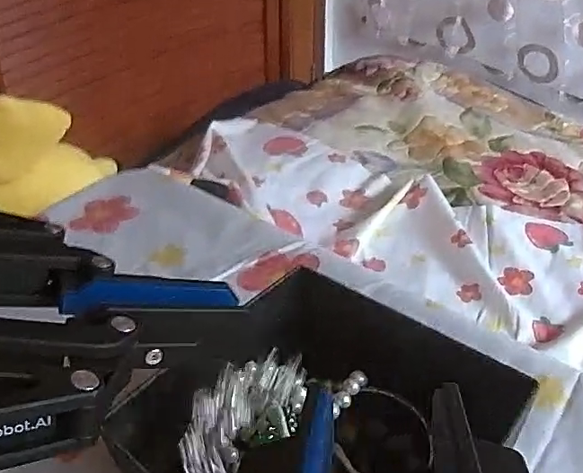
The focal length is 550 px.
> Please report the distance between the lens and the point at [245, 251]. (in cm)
Somewhere near 37.5 cm.
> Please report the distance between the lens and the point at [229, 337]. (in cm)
Somewhere near 17.6 cm.
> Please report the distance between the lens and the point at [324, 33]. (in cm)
Somewhere near 228.2 cm.
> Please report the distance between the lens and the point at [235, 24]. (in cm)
Somewhere near 116.7 cm.
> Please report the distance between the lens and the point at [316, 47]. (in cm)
Somewhere near 225.5 cm.
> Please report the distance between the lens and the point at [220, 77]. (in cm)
Somewhere near 119.0 cm.
